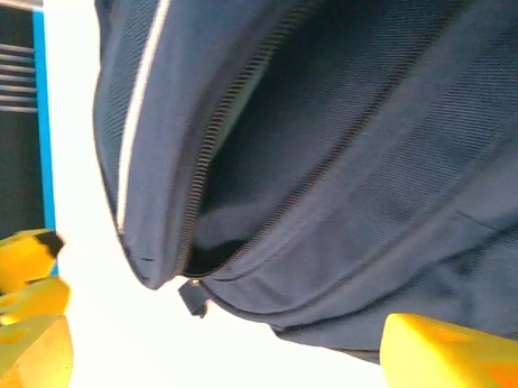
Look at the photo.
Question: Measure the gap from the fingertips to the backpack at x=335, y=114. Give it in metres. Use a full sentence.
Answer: The straight-line distance between the gripper tips and the backpack at x=335, y=114 is 0.095 m.

